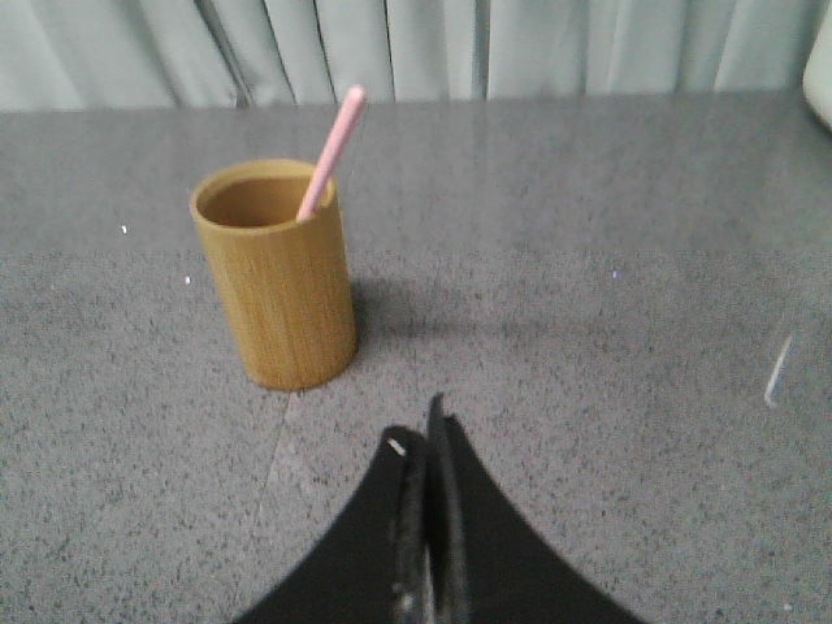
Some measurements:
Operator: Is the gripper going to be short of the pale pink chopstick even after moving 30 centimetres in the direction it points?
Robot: Nope.
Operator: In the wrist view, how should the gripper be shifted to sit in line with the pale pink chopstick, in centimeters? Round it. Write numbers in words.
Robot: Left by four centimetres, up by three centimetres.
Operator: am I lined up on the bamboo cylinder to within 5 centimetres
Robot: Nope.
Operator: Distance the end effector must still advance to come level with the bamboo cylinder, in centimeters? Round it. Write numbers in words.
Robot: Twenty-four centimetres.
